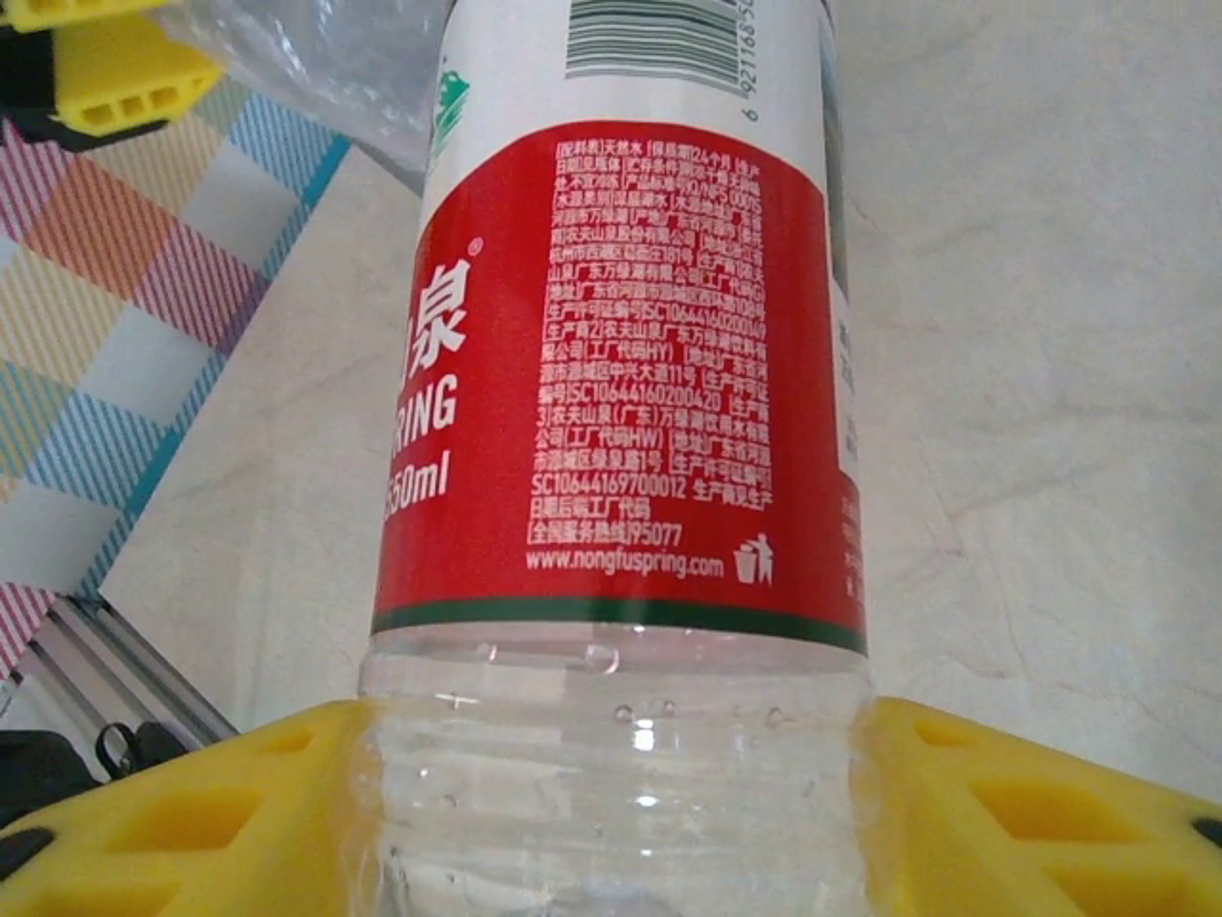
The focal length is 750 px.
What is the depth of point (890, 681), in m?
0.33
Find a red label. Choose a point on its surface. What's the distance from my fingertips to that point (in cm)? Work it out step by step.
Where the fingertips would meet: pixel (614, 744), depth ≈ 9.3 cm
Red label: pixel (617, 425), depth ≈ 7.0 cm
Ahead = object depth − fingertip depth = 7.0 − 9.3 = -2.3 cm
Right of the fingertips ≈ 0.0 cm
Down from the fingertips ≈ -3.8 cm
Distance = √(ahead² + right² + down²) = √((-2.3)² + 0.0² + (-3.8)²) = 4.4 cm
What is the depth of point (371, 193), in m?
0.67
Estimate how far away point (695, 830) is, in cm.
6.8
